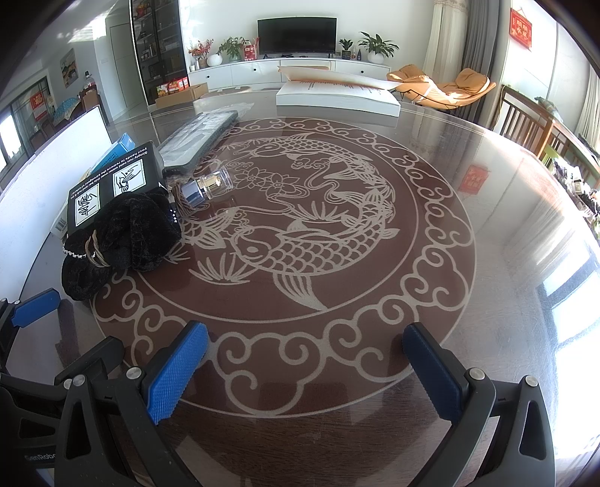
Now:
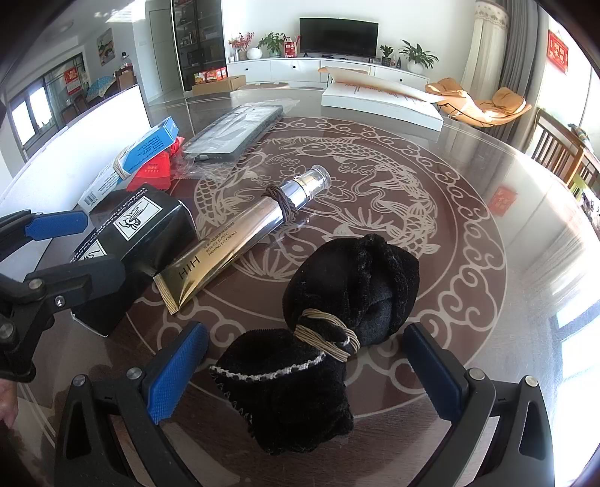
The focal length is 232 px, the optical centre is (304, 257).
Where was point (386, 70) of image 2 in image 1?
[346, 64]
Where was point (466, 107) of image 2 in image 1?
[429, 91]
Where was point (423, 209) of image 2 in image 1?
[380, 195]
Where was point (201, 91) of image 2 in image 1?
[164, 104]
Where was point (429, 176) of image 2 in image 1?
[386, 161]
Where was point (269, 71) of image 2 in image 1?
[230, 76]
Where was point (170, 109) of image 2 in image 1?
[135, 125]
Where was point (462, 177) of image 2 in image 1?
[423, 159]
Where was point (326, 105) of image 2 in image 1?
[281, 104]
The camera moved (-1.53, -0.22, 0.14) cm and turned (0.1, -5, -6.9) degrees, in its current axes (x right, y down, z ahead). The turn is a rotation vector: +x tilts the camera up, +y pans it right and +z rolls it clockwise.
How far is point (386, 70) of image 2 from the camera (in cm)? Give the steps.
Same point in image 1: (346, 64)
Lens distortion: too large to triangulate
Depth ≈ 176.0 cm
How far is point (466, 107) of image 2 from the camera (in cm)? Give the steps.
Same point in image 1: (429, 91)
Lens distortion: too large to triangulate
Depth ≈ 111.5 cm
